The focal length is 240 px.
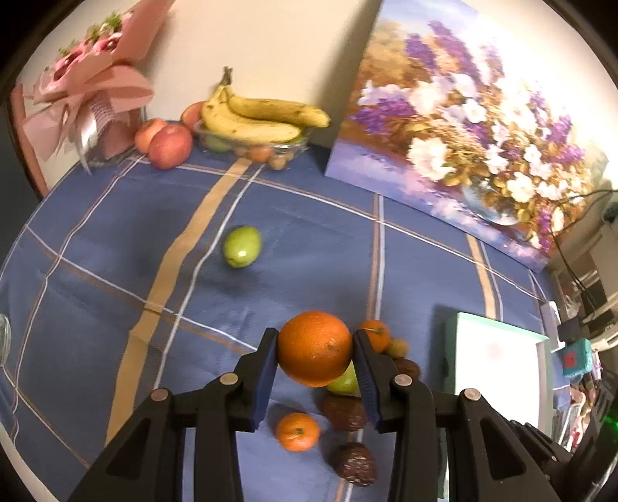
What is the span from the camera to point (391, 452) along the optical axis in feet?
0.589

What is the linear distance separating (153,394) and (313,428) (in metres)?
0.147

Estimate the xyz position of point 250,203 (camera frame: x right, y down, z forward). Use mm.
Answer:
(-83, -91, 298)

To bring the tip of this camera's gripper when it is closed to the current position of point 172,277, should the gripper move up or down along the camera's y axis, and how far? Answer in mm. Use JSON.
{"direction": "up", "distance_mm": 29}

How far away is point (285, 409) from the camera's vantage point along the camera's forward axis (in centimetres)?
18.7

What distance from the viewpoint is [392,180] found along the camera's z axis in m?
0.350

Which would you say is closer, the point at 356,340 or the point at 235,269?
the point at 356,340

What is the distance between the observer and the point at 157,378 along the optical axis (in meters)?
0.170

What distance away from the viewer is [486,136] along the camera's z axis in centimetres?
25.4

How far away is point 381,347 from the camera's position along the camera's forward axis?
0.218 m

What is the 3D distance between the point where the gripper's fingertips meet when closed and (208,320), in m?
0.131

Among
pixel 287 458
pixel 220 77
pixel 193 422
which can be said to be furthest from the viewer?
pixel 220 77

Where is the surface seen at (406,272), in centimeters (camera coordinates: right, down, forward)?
(12.5, 0.0, 29.6)

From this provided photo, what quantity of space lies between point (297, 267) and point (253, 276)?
0.050 meters

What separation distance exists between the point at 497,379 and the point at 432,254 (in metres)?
0.221

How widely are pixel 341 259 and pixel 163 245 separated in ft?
0.704

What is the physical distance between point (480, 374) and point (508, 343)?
0.100 m

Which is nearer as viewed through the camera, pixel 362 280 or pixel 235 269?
pixel 235 269

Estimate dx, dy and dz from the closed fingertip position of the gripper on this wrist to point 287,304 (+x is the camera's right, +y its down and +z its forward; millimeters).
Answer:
(-25, -2, 110)

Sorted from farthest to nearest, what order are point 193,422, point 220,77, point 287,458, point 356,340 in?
point 220,77
point 287,458
point 356,340
point 193,422

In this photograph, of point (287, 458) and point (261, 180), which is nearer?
point (287, 458)

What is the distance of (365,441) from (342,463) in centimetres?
4.3

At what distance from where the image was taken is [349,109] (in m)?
0.284

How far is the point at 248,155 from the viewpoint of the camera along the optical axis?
344 millimetres

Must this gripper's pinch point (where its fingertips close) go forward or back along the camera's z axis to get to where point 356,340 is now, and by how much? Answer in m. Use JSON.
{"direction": "back", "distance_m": 0.024}

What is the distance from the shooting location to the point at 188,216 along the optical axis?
0.876 ft

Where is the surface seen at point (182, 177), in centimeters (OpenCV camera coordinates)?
(-19.9, -14.5, 30.2)
